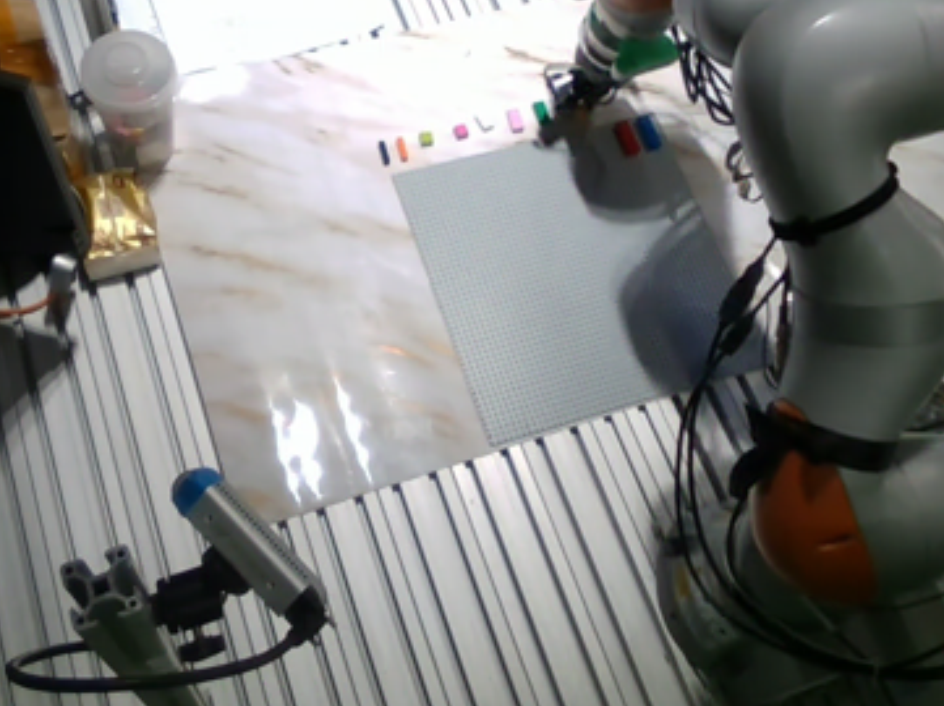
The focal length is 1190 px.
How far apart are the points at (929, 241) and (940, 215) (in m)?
0.030
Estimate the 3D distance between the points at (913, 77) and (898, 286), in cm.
16.1
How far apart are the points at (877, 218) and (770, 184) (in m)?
0.084
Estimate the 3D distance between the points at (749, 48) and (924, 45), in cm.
12.4
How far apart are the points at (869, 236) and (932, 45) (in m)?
0.147
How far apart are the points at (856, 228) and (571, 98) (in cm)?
68.5
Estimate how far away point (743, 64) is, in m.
0.909
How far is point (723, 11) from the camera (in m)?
1.043
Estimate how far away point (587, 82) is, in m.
1.509
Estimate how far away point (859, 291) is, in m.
0.922
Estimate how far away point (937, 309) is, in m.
0.921
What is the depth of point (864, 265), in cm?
91.3
